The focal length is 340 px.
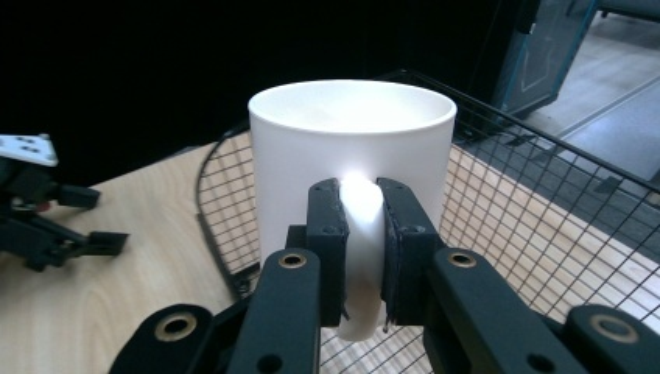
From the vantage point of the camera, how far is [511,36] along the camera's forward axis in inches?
45.52

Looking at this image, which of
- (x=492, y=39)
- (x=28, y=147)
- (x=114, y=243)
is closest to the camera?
(x=28, y=147)

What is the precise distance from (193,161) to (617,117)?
1.995 metres

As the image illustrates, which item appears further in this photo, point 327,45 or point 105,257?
point 327,45

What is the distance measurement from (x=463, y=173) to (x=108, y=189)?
455 mm

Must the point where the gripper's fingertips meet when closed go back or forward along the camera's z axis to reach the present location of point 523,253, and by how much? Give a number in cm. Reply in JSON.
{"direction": "forward", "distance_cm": 20.3}

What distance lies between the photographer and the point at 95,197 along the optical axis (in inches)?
15.80

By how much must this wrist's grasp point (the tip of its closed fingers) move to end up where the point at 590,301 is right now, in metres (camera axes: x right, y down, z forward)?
(0.220, 0.091, 0.180)

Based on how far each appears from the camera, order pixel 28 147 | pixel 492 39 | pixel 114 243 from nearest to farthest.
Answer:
1. pixel 28 147
2. pixel 114 243
3. pixel 492 39

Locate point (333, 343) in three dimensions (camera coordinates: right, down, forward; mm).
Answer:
(4, 128, 276)

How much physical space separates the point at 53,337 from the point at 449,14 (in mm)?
1303

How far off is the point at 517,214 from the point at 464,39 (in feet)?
3.372

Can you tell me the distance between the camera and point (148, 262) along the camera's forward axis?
1.137ft

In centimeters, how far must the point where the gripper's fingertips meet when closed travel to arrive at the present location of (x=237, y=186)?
34.0

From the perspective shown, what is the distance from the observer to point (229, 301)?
31.1 centimetres

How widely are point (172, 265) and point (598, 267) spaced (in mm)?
416

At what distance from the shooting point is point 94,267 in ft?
1.132

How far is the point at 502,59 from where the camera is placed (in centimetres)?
121.3

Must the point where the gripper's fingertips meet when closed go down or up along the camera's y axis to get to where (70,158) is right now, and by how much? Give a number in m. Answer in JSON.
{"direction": "up", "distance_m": 0.075}

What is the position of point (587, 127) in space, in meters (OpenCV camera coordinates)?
(1.224, -0.288, 1.582)

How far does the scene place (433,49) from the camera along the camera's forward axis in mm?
1242

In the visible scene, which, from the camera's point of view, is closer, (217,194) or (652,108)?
(217,194)

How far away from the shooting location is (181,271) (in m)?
0.337

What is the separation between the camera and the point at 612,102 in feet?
5.692

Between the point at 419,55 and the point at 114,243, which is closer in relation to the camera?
the point at 114,243

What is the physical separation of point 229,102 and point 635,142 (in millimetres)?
1727

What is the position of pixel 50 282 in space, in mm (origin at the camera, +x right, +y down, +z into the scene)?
(-277, 95, 334)
